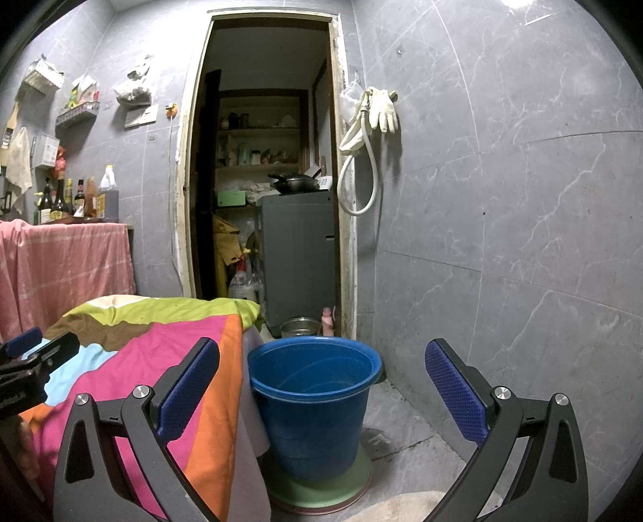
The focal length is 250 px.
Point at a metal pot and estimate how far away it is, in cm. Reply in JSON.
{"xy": [289, 184], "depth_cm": 152.6}
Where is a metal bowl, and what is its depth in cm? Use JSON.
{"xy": [295, 327], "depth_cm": 134.2}
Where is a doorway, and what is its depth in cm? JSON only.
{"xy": [269, 73], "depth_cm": 167.2}
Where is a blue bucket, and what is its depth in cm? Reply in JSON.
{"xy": [311, 385], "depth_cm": 57.8}
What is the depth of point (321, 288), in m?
1.459
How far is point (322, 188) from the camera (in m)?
1.649
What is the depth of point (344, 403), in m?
0.355
